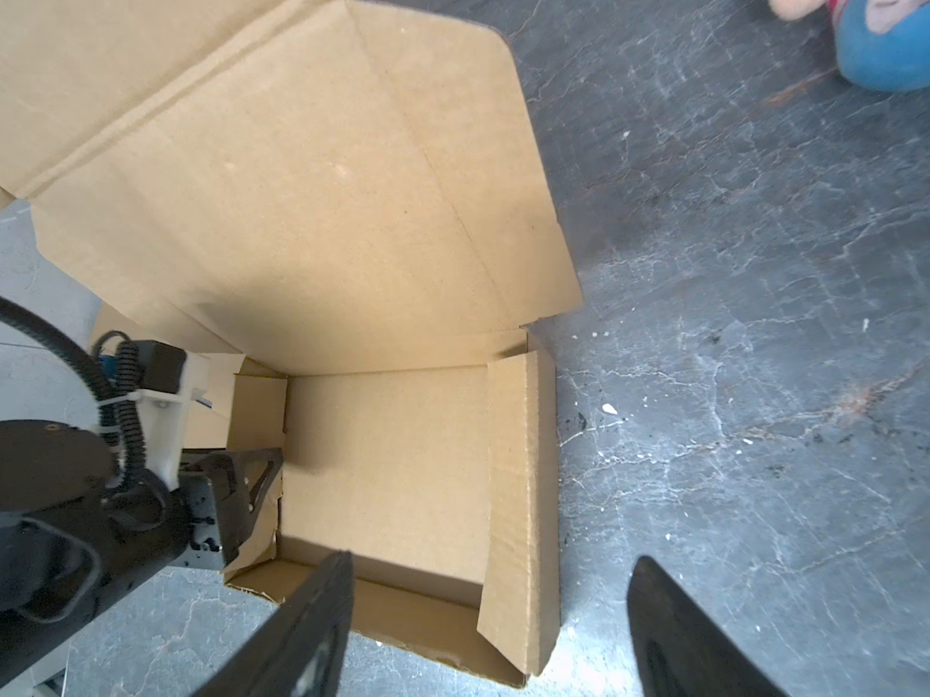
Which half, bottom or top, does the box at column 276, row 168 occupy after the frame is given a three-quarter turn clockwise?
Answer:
Bottom
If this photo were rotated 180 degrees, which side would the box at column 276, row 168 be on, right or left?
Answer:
Right
